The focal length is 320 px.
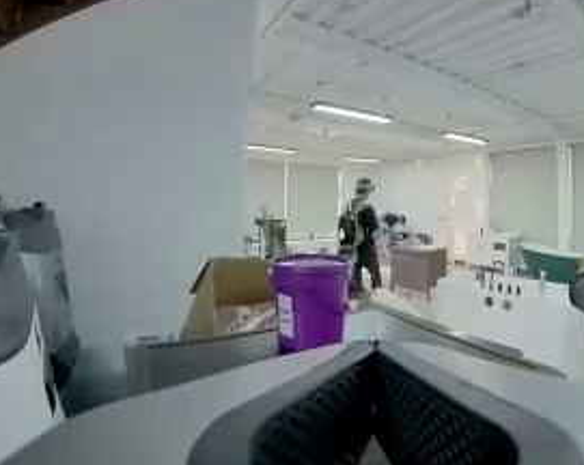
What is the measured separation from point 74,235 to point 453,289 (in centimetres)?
333.2

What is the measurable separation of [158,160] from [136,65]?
0.45 m

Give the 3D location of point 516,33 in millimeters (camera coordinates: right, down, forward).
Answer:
(1789, -1617, 1914)

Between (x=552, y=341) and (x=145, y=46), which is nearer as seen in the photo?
(x=145, y=46)

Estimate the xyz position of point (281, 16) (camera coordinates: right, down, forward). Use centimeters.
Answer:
(-12.7, -142.0, 188.4)

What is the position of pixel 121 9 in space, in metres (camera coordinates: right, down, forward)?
(-0.834, -0.969, 1.248)

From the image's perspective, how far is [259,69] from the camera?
3288 mm

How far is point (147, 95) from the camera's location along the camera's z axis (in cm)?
140.0

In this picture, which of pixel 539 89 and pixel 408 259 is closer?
pixel 539 89

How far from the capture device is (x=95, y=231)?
54.83 inches

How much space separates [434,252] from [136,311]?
387.3cm

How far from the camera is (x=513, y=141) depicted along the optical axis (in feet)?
13.98

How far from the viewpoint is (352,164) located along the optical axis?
555.3cm

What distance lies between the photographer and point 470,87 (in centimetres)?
312.2

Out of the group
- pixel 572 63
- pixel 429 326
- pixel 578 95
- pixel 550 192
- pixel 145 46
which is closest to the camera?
pixel 429 326

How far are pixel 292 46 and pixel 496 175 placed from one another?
409.6 centimetres

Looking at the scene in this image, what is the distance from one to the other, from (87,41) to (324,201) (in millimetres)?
4788

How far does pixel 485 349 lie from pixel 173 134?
149.1 centimetres

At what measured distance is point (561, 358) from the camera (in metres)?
2.16

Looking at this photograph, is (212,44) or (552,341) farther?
(552,341)

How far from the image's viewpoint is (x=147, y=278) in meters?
1.54

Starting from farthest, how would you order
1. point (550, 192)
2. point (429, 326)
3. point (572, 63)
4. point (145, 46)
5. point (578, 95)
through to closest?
point (550, 192)
point (578, 95)
point (572, 63)
point (145, 46)
point (429, 326)

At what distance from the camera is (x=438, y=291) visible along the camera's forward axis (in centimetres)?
348.1
